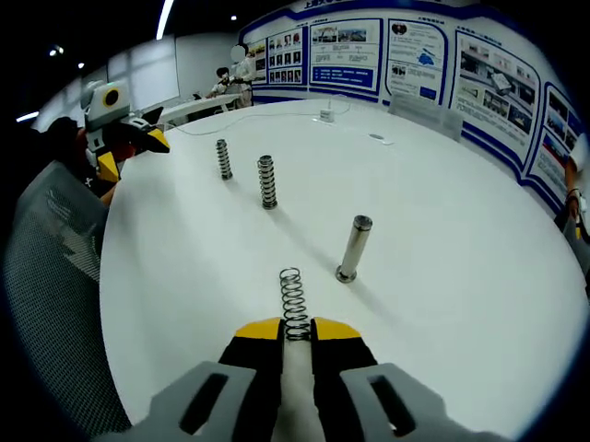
Estimate depth: the bare pin at (352, 247).
A. 12cm
B. 8cm
A
What distance is the spot at (191, 320) from the camera at?
A. 2cm
B. 12cm
C. 3cm
D. 6cm
B
Kindly provide the distance between the bare pin at (352, 247) and the spot at (392, 312).
A. 6cm
B. 4cm
C. 1cm
D. 2cm
A
Seen from the camera, which is farther off, the spot at (361, 120) or the spot at (392, 312)?
A. the spot at (392, 312)
B. the spot at (361, 120)
B
Estimate depth: the spot at (228, 328).
A. 12cm
B. 5cm
A
Estimate the true distance between the spot at (206, 347) and the spot at (361, 120).
A. 349cm
B. 73cm
C. 160cm
D. 765cm
B
